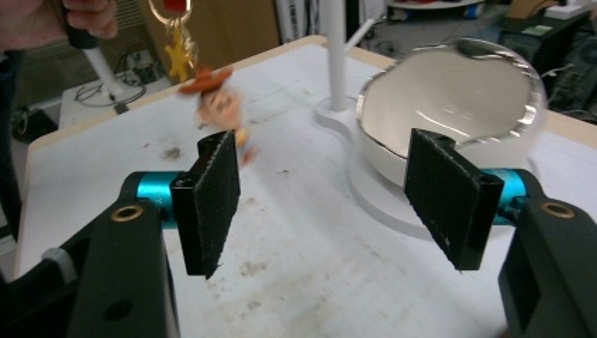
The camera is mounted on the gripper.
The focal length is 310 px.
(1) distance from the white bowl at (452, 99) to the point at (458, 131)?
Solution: About 1.2 in apart.
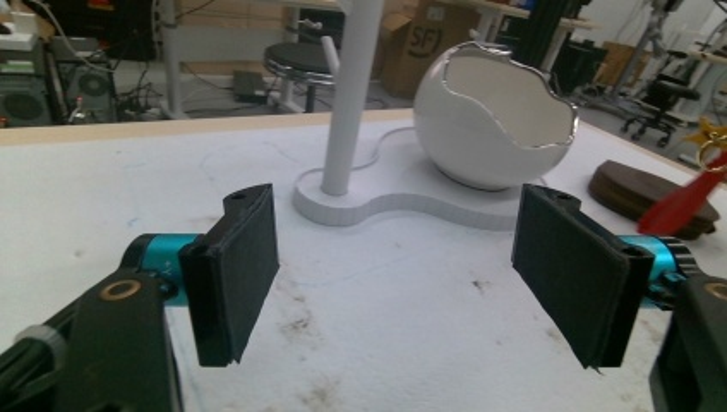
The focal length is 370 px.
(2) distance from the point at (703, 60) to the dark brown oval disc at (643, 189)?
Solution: About 167.0 in apart.
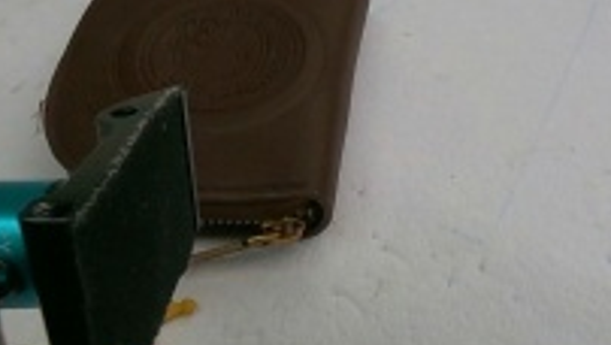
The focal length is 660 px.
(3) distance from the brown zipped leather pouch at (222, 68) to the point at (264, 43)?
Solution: About 0.6 in apart.
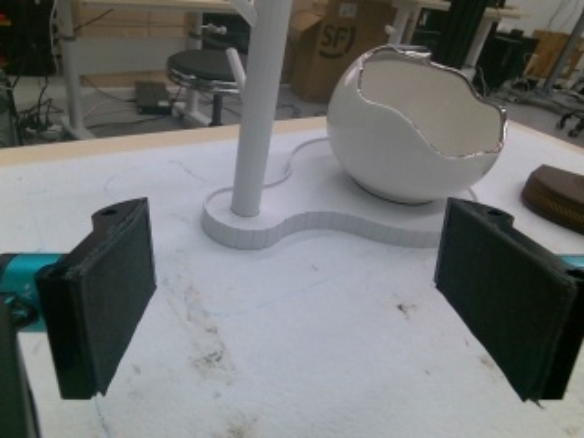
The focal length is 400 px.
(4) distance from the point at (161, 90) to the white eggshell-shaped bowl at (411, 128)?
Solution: About 87.9 in apart.
